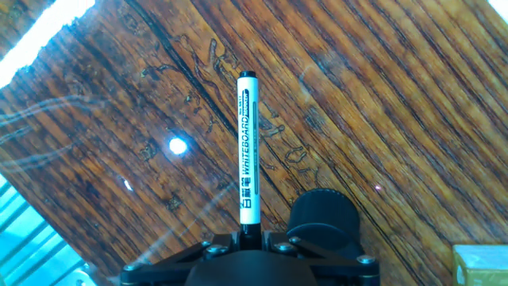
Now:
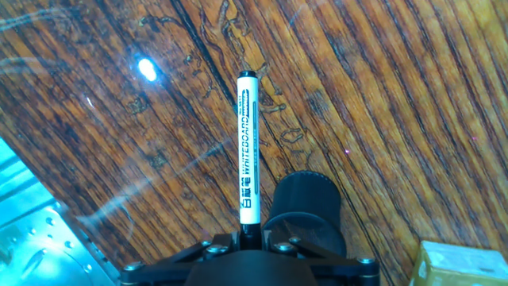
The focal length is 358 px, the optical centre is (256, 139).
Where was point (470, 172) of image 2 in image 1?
[484, 162]
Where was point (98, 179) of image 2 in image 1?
[121, 232]
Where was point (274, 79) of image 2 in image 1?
[268, 103]
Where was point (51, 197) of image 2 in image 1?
[79, 258]
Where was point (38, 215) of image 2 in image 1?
[69, 279]
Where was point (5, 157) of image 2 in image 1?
[35, 224]
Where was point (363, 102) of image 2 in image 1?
[357, 109]
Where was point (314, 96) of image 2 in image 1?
[309, 112]
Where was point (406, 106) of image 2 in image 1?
[400, 106]
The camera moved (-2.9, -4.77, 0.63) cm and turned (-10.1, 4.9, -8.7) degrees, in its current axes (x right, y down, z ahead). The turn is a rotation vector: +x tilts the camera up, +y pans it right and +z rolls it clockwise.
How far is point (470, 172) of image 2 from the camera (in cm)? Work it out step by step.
Match in image 1: (484, 162)
Lens distortion: small
Corrected for the turn = (484, 162) rotated by (10.1, -4.9, 8.7) degrees = (441, 130)
Disparity in y = 130 − 172 = -42 px
Pixels from centre = 130 − 139 = -9 px
Depth = (focal length × move down − pixels from centre × move ahead) / disparity = (358 × (-4.77) − (-9) × 0.63) / (-42) = (-1707.66 − (-5.67)) / (-42) = -1701.99 / (-42) = 40.5 cm
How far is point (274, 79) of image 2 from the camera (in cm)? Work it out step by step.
Match in image 1: (268, 103)
Lens distortion: small
Corrected for the turn = (268, 103) rotated by (10.1, -4.9, 8.7) degrees = (248, 38)
Disparity in y = 38 − 79 = -41 px
Pixels from centre = 38 − 139 = -101 px
Depth = (focal length × move down − pixels from centre × move ahead) / disparity = (358 × (-4.77) − (-101) × 0.63) / (-41) = (-1707.66 − (-63.63)) / (-41) = -1644.03 / (-41) = 40.1 cm
